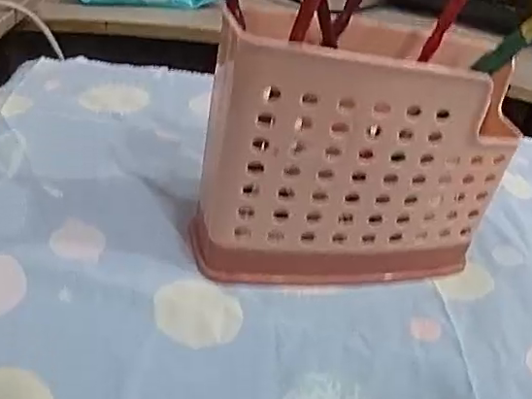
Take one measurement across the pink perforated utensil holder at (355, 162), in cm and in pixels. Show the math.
True size ~ 15.9 cm
Opposite edges: (345, 282), (371, 20)
Size in pixels = sqrt((371 - 345)**2 + (282 - 20)**2) = 263 px
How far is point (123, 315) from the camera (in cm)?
30.7
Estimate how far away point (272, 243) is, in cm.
33.8
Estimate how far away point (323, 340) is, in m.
0.327
